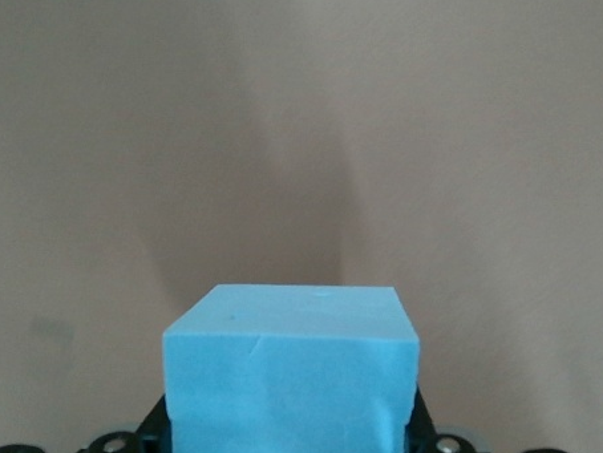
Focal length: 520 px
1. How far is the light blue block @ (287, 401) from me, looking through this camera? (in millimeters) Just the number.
120
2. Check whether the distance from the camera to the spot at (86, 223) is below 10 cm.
no
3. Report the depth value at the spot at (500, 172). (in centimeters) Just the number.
22.0
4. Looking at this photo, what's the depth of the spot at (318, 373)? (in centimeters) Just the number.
11.9
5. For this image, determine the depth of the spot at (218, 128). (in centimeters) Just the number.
22.5
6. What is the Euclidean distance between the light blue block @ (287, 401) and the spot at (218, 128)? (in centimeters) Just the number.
13.8
